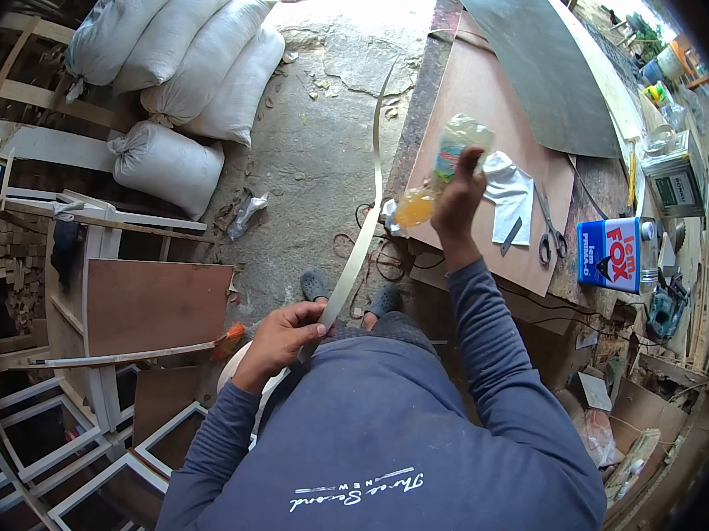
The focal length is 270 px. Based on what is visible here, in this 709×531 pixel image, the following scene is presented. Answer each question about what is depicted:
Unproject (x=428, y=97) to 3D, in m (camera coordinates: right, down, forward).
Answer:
(0.192, -0.419, 0.570)

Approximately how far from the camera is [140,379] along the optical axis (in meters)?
1.055

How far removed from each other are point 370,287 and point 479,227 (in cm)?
90.3

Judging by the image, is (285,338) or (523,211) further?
(523,211)

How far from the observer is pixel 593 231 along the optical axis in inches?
19.27

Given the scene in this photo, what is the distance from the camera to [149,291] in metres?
0.971

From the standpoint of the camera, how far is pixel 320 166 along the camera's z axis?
1.378m

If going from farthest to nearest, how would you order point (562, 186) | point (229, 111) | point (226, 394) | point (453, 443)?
point (229, 111), point (562, 186), point (226, 394), point (453, 443)

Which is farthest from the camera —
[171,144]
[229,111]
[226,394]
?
[229,111]

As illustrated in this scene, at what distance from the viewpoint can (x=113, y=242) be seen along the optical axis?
76.4cm

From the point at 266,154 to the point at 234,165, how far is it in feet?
0.722

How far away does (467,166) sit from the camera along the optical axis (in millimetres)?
289

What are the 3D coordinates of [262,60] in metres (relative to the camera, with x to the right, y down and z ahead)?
(-0.500, -1.170, 1.156)

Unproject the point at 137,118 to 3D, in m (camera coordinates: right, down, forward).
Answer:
(-1.219, -0.849, 1.003)

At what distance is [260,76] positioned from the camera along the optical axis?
1.198 m

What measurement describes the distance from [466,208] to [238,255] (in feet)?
4.611

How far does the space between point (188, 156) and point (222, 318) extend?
0.936 meters

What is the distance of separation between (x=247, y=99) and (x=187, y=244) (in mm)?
999

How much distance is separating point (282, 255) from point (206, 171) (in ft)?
2.088

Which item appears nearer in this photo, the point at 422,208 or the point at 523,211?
the point at 422,208

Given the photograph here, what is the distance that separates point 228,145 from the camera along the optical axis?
1.417 metres

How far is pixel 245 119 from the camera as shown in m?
1.277

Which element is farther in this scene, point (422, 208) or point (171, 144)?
point (171, 144)
